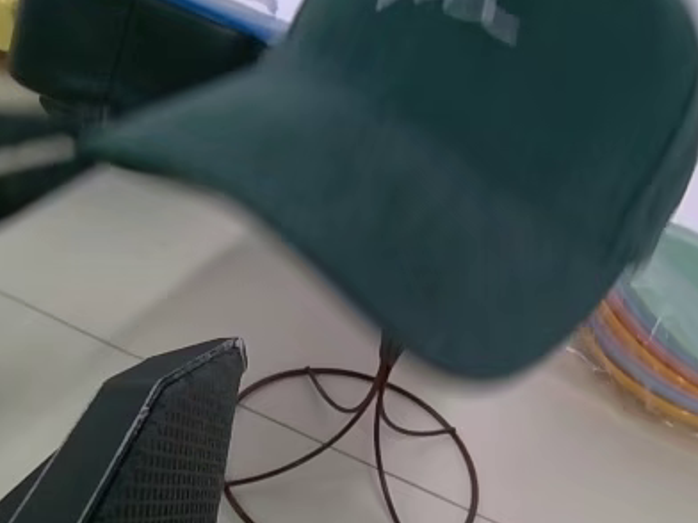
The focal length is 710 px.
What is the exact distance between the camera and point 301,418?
43.5cm

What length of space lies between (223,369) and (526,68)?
0.567 ft

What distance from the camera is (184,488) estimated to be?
0.078 m

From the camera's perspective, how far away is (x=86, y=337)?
1.473 ft

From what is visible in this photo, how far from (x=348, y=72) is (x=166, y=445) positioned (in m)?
0.196

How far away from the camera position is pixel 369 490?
39.9cm

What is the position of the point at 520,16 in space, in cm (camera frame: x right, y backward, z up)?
(5.4, -22.3, 7.6)

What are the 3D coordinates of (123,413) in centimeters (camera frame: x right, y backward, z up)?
(-2.3, -7.1, -1.6)

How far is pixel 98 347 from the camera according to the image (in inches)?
17.48

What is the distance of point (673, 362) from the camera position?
1.660 ft

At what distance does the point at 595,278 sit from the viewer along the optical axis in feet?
0.833

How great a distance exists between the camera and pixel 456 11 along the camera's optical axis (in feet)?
0.745

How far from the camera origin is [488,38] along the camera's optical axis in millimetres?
225

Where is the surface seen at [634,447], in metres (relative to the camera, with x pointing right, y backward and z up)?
(0.216, -0.506, -0.140)
